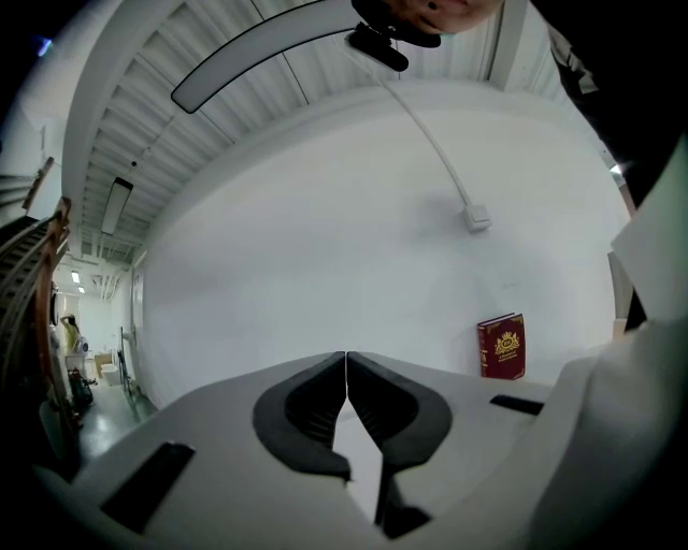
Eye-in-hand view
Input: Are the camera and point column 460, row 294 separated by more than 300 mm? Return a boolean.
Output: true
Input: Taking 400 mm as the threshold, is point column 327, row 164 beyond it from the camera? Return a boolean.
Output: true
Input: Let me know the depth of point column 403, row 328. Answer in millimetres.
Output: about 490 mm
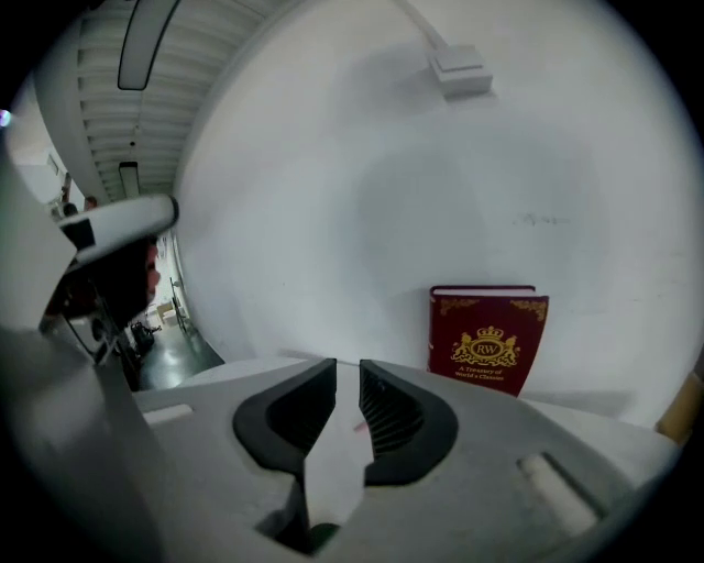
Input: Are the camera and point column 229, row 147 separated by more than 900 mm? Return a boolean.
Output: false
Input: Taking 600 mm as the threshold, is point column 281, row 188 beyond it from the camera? Return a boolean.
Output: false
Input: Let me know the depth of point column 349, row 302. Answer in millimetres.
Output: about 351 mm
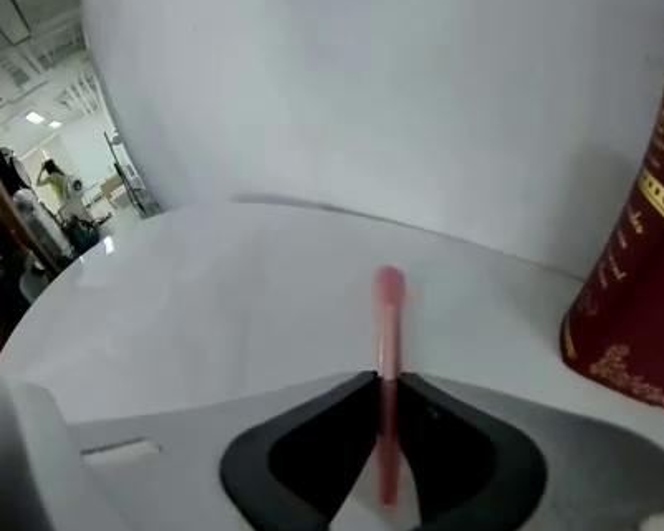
Input: Are the camera and point column 525, row 209 separated by more than 160 mm? Return a boolean.
Output: false
Input: Taking 200 mm as the threshold, is point column 469, row 268 beyond it from the camera? Return a boolean.
Output: false
Input: Let me know the depth of point column 507, row 278. Answer in millimetres.
Output: about 116 mm
